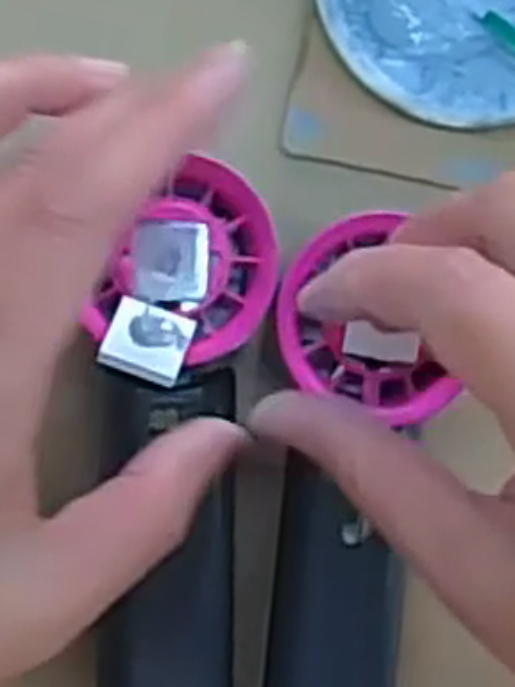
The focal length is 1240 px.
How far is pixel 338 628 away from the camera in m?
0.346

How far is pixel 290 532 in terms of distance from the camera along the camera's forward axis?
35.3 centimetres

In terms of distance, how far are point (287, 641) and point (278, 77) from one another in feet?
0.560

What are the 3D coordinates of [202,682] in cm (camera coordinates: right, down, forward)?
(-1.5, 9.3, 34.6)

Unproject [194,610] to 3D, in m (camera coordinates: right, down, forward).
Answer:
(-0.017, 0.073, 0.345)

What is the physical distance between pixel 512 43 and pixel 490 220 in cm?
14.3

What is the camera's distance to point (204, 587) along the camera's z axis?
346 millimetres

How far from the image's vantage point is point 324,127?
38.7 centimetres

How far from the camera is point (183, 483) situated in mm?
291

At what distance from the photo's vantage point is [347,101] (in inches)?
15.29

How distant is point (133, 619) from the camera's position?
0.344 m

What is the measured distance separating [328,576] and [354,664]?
0.082ft

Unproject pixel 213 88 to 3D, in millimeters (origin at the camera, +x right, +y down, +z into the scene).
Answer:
(-9, -54, 261)

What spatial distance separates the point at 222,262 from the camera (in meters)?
0.332

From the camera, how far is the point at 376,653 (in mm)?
348
